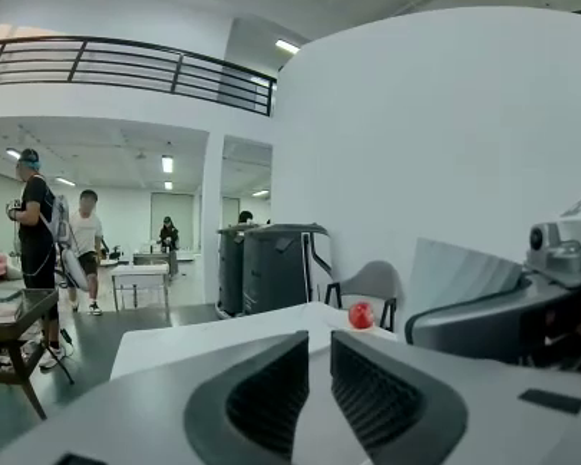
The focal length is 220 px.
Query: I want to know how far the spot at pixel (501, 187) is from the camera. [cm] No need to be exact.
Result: Maybe 85cm.
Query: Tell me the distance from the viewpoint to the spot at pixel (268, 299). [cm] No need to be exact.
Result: About 156cm.
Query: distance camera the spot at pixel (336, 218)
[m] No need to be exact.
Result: 2.02m or so.
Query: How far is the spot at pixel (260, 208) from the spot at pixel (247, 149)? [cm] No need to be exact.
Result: About 243cm apart.
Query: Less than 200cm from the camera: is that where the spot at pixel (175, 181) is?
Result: No.
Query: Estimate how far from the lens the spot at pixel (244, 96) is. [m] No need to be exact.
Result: 3.21m, roughly.
